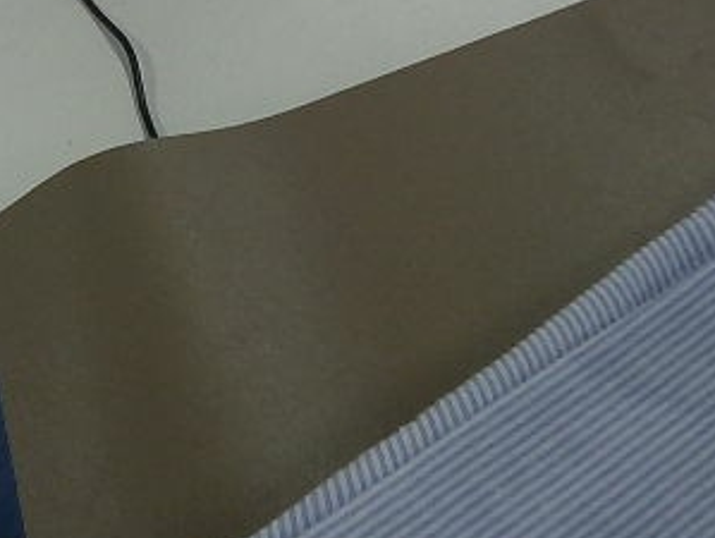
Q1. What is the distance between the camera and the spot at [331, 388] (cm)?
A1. 28.2 centimeters

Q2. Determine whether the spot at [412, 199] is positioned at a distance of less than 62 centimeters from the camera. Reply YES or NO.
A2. YES

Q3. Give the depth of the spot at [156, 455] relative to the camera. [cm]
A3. 27.8 centimeters

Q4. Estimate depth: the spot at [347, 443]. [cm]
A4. 27.5 centimeters

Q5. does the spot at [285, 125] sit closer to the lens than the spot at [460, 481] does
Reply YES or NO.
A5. NO

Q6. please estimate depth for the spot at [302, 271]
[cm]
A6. 29.9 centimeters

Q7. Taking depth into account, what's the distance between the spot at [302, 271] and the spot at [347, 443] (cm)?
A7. 5.0 centimeters

